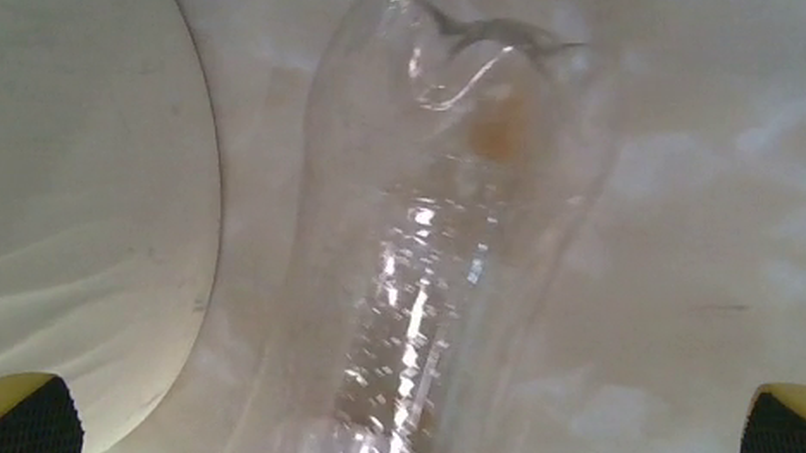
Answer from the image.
The side-to-side move that centers the gripper on the bottle is 13 millimetres to the right.
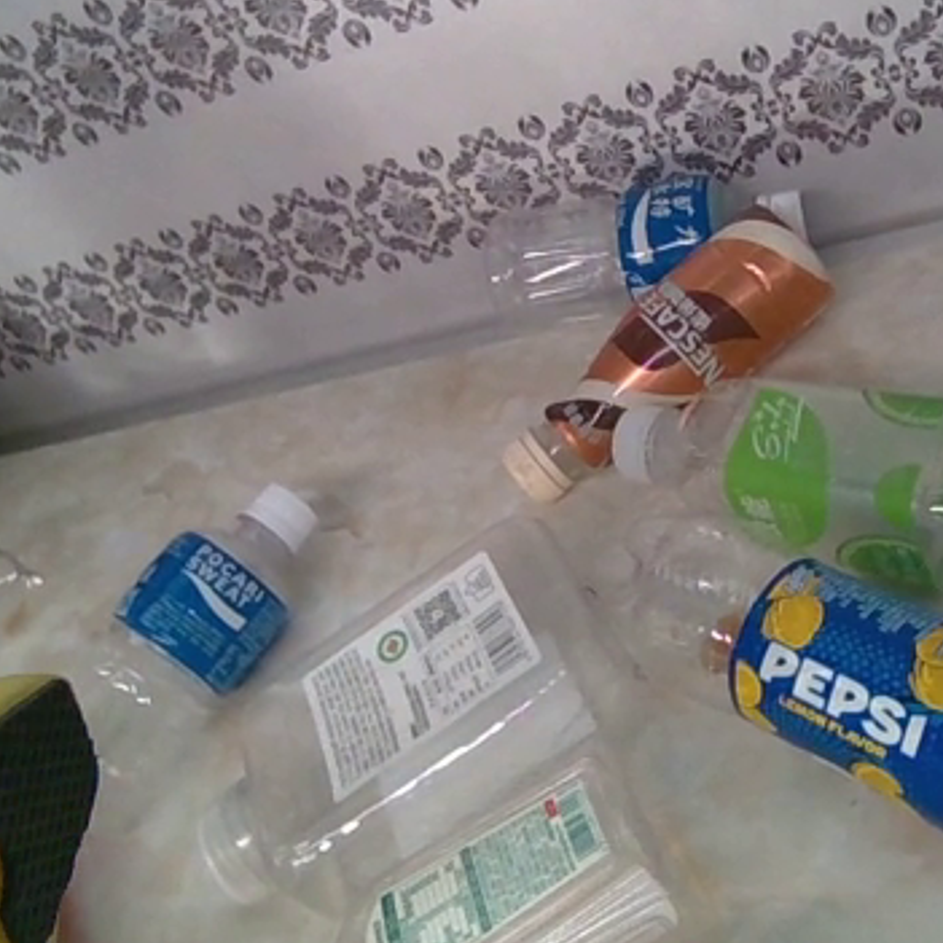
The side-to-side move that centers the gripper on the blue label at 197,605 is 171 millimetres to the left.
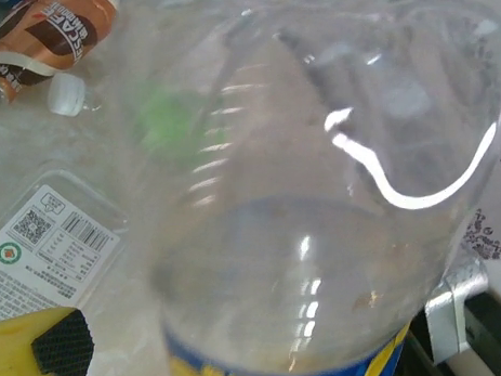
The side-to-side move that centers the gripper on the white label at 43,259 is 153 millimetres to the left.
